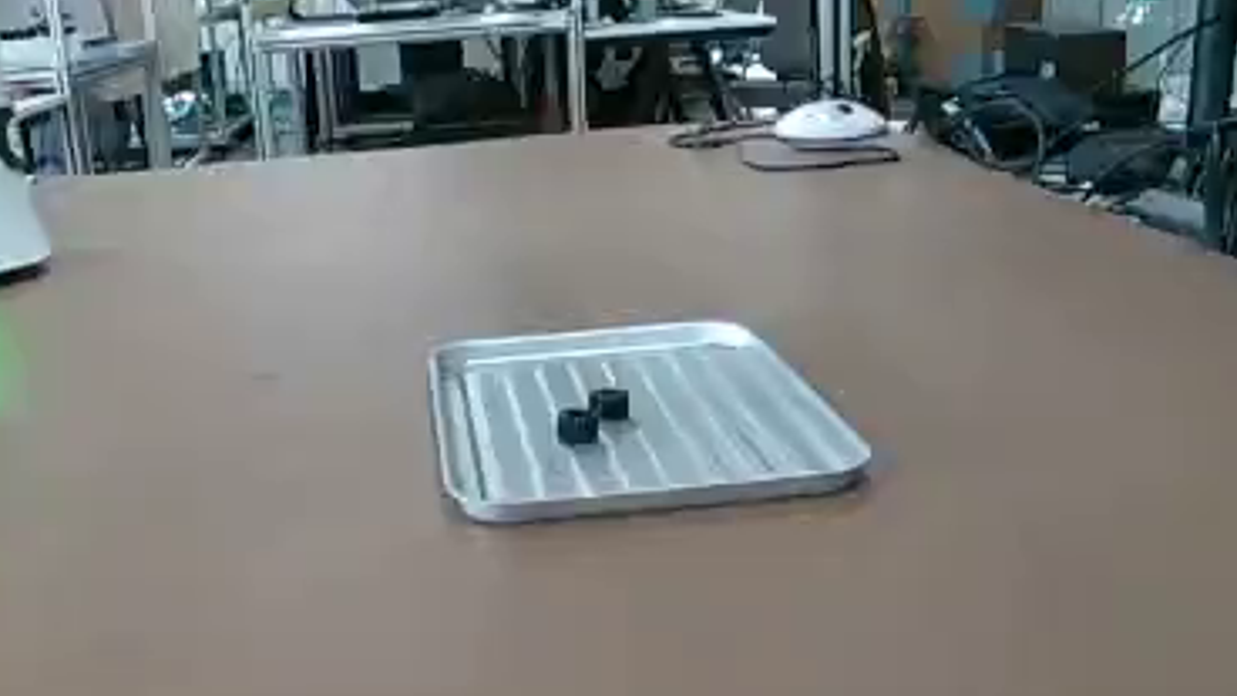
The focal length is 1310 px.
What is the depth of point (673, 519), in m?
0.579
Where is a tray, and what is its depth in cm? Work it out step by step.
Location: (731, 428)
Endpoints: (438, 436), (826, 402)
Apparent size = √((826 - 438)² + (436 - 402)²) = 389 px
Actual size ≈ 20.1 cm
Depth = focal length · actual size / apparent size = 1310 · 20.1 / 389 = 67.7 cm
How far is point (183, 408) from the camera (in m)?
0.778
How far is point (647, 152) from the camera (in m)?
1.590
